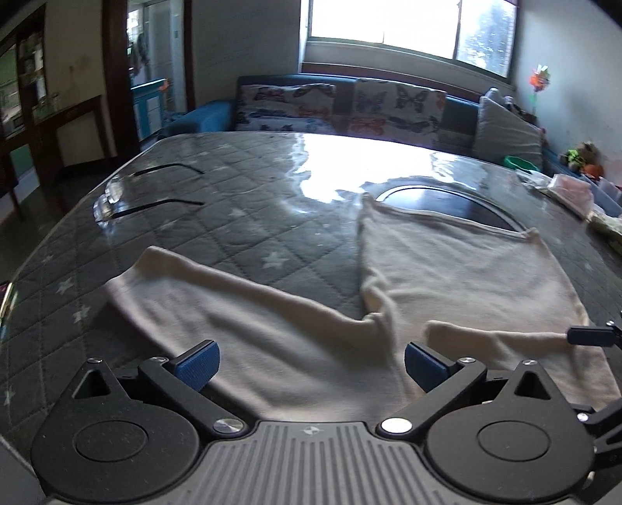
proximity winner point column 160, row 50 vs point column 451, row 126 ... point column 451, row 126
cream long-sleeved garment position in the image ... column 459, row 272
